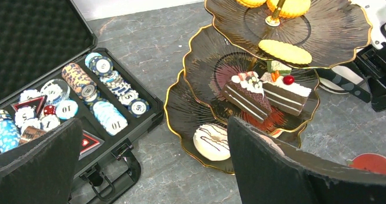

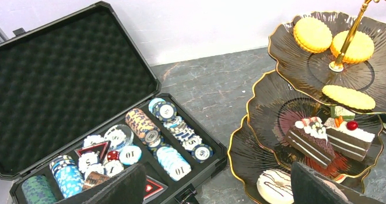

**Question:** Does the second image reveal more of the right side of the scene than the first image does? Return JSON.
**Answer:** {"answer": "no"}

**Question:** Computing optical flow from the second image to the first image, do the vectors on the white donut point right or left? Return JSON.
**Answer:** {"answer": "left"}

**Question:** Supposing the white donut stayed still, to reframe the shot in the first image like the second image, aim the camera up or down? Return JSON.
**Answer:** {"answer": "up"}

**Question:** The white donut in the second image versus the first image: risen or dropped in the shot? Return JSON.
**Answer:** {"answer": "dropped"}

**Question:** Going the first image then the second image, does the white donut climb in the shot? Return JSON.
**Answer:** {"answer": "no"}

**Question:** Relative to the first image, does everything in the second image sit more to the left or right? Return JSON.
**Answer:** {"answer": "right"}

